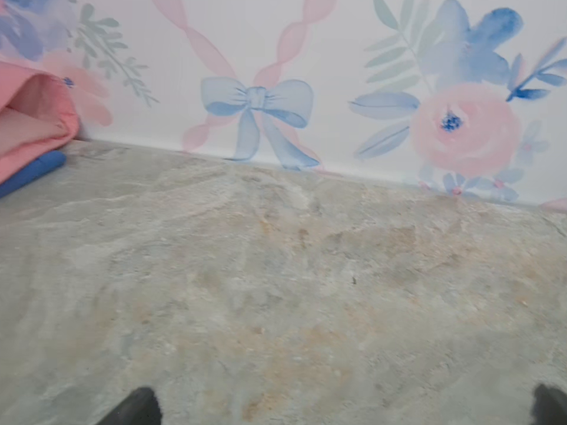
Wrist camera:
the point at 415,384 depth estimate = 13 inches
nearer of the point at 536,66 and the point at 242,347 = the point at 242,347
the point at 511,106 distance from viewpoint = 18 inches
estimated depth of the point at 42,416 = 12 inches
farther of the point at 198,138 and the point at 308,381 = the point at 198,138
